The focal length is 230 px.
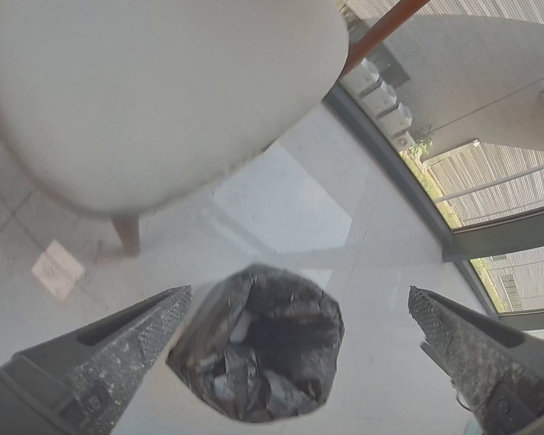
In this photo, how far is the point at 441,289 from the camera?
1.043m

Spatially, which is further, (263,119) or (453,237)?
(453,237)

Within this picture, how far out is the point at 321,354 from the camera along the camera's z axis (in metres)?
0.330

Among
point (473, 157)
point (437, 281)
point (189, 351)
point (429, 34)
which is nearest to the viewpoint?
point (189, 351)

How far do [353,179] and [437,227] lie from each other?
0.642 meters

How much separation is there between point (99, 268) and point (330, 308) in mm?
443

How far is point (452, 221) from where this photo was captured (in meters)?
1.057

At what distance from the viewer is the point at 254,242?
1.968ft

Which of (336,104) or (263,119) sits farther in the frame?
(336,104)

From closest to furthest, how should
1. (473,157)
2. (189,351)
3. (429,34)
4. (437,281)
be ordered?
(189,351) < (429,34) < (473,157) < (437,281)

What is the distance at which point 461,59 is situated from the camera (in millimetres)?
488

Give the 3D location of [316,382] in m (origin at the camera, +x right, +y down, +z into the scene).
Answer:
(0.059, 0.241, 0.299)

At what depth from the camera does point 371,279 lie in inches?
30.80

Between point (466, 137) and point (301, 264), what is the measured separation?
816 mm

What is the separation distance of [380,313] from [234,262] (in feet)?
1.938

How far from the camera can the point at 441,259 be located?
108.8 cm

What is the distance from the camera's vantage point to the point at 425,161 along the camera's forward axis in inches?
34.83

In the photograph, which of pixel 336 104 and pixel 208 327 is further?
pixel 336 104

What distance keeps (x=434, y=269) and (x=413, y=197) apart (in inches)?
16.28

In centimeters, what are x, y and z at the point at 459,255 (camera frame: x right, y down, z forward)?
(98.2, 23.9, 100.0)

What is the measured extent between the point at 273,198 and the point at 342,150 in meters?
0.365

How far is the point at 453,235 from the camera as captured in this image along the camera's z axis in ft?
3.522

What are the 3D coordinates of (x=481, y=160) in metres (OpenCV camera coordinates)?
(0.885, -0.211, 0.722)
